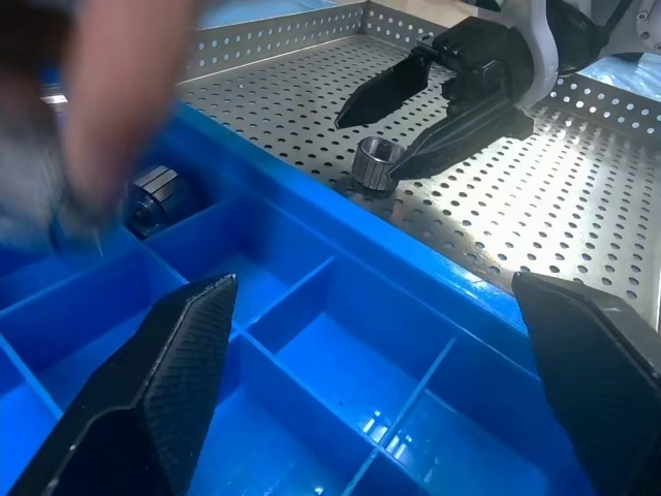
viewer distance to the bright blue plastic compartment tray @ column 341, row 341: 19 cm.
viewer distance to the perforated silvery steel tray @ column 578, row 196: 33 cm.
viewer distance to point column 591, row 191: 34 cm.
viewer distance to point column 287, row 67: 45 cm.
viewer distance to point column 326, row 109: 38 cm.
